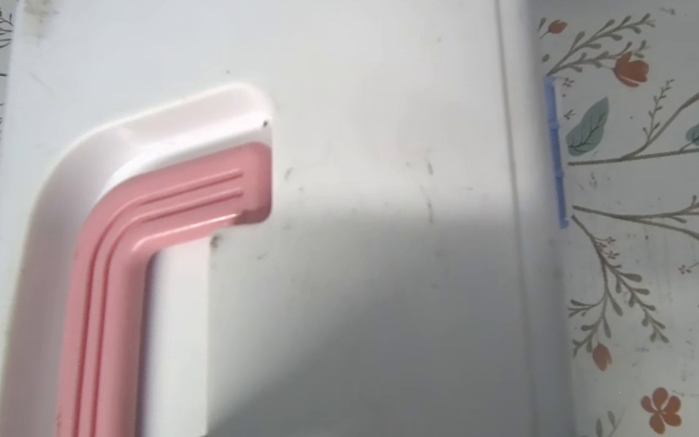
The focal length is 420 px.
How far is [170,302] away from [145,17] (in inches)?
2.54

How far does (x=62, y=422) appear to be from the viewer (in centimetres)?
10.5

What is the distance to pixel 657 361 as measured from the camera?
0.554ft

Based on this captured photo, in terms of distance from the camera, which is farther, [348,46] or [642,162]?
[642,162]

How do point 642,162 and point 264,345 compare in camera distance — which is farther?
point 642,162

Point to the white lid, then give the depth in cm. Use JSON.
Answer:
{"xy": [371, 88], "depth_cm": 8.8}

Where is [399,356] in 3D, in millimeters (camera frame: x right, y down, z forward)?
(9, 24, 75)

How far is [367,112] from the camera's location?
0.286ft

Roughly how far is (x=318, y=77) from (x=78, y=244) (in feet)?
0.22

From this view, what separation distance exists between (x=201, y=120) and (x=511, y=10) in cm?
7.2

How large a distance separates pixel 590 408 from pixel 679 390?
0.126 feet

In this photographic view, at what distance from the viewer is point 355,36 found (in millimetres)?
91

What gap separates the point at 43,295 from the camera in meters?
0.11

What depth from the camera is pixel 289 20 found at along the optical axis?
0.10 meters

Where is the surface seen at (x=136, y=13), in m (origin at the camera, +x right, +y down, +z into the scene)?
(-0.051, -0.046, 0.109)

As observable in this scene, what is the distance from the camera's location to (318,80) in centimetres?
9.2

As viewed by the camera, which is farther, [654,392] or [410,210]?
[654,392]

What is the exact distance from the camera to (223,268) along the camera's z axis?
9.0 centimetres
